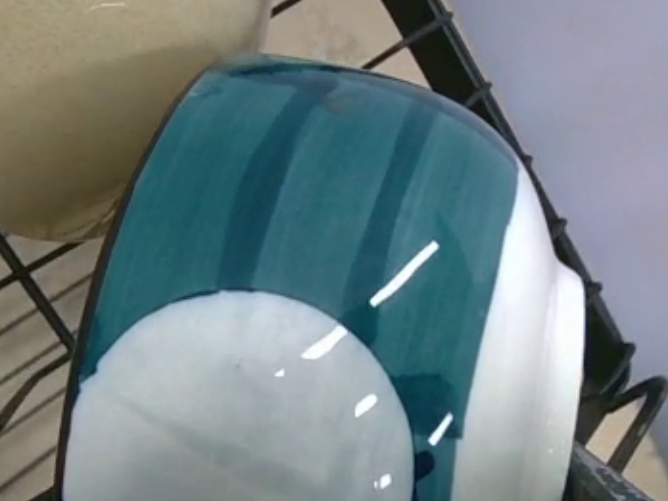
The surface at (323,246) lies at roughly 9.7 centimetres from the camera.
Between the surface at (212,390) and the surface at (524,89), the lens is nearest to the surface at (212,390).
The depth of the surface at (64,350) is 39.9 centimetres.
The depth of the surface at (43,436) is 37.8 centimetres.
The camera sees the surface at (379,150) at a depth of 10.4 centimetres.
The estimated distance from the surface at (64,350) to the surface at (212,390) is 32.9 centimetres.
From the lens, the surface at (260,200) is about 9.9 centimetres away.
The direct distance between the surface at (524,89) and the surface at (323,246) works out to 60.3 centimetres.
